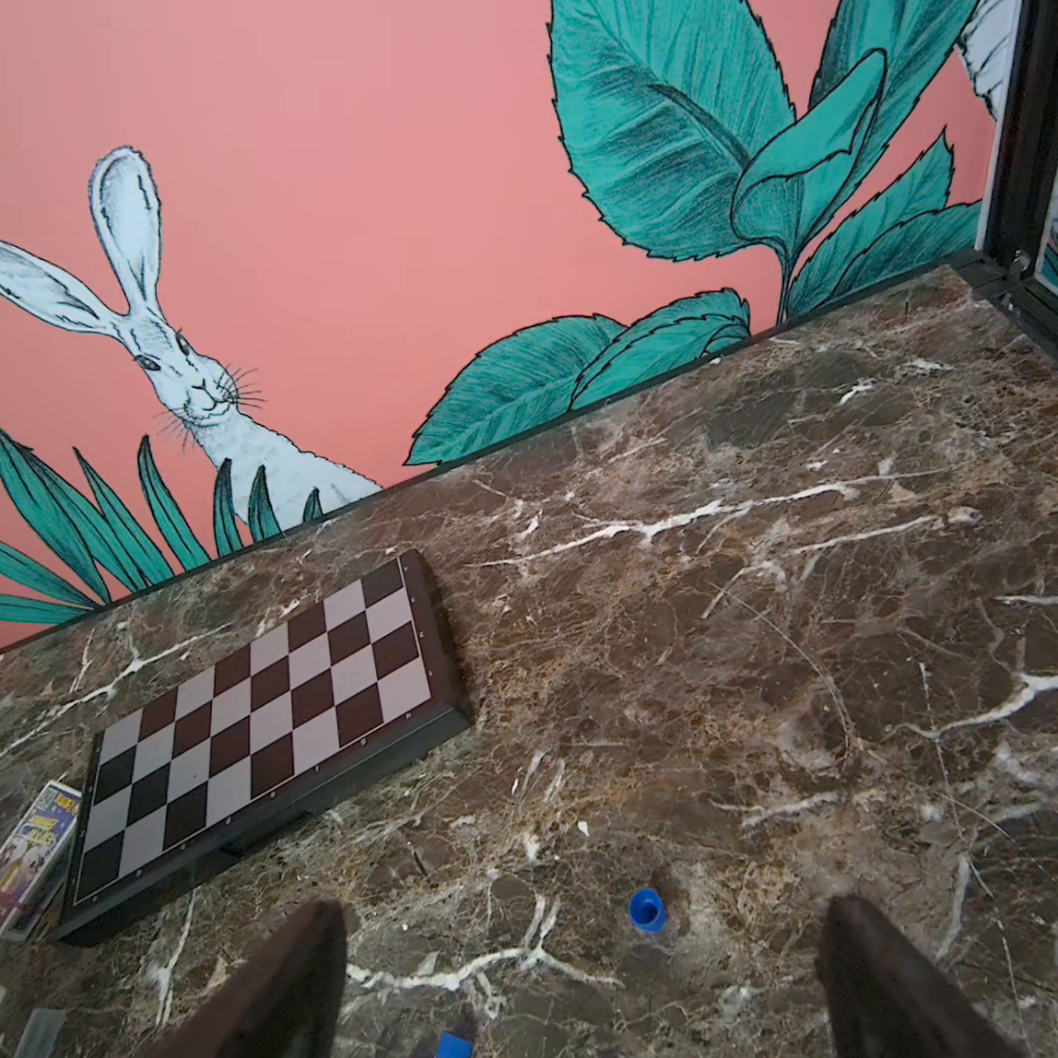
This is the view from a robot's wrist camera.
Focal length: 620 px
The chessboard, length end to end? It comes to about 282 mm.
